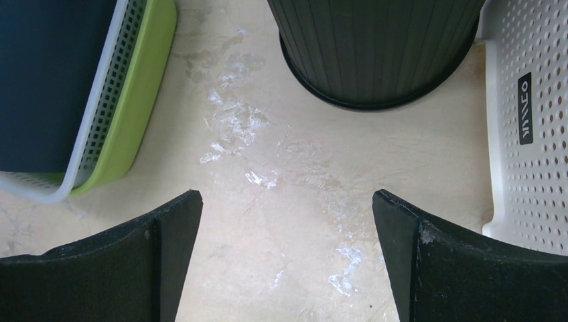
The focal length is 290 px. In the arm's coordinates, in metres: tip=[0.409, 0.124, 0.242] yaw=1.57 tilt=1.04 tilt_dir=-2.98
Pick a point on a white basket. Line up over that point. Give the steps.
White basket: at (523, 25)
Where the gripper would land: (336, 198)
Error right in the picture ~ 0.174 m
Error up in the picture ~ 0.145 m
Picture right, in the arm's axes = (cos(yaw), sin(yaw)) = (cos(1.57), sin(1.57)) = (0.001, 1.000)
Picture up, in the arm's axes = (-sin(yaw), cos(yaw)) = (-1.000, 0.001)
Move = error right * picture right + error up * picture up = 0.174 * (0.001, 1.000) + 0.145 * (-1.000, 0.001) = (-0.145, 0.174) m
Goal = tip + move = (0.409, 0.124) + (-0.145, 0.174) = (0.264, 0.298) m
Length of the move = sqrt((-0.145)**2 + 0.174**2) = 0.226 m
Already lined up (within 0.02 m)? 0.226 >= 0.02, so no
